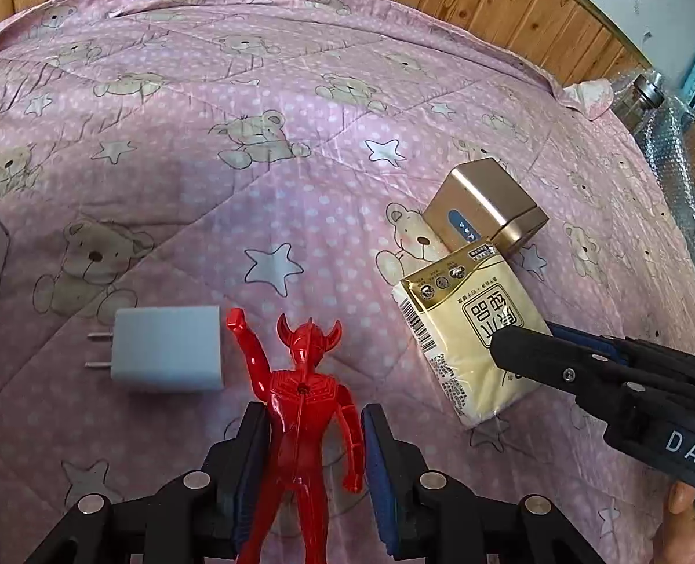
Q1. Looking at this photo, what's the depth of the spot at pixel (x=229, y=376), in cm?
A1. The depth is 13.3 cm.

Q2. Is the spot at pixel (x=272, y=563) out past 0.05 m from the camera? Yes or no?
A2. Yes

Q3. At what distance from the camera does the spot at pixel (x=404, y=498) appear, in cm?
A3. 7.0 cm or so.

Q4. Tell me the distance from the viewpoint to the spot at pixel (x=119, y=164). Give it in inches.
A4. 6.7 in from the camera.

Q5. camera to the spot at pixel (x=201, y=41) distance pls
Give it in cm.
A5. Its depth is about 27.4 cm.

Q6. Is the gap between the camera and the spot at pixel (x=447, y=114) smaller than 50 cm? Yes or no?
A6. Yes

